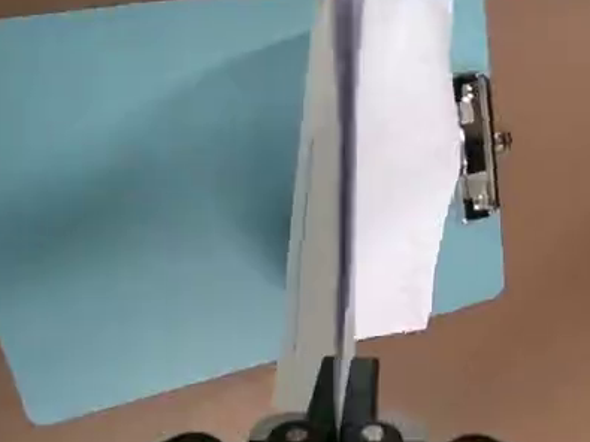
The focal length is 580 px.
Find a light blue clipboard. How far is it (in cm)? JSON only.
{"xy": [114, 144], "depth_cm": 31.2}
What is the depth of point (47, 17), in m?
0.288
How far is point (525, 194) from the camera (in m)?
0.405
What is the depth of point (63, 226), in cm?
31.3
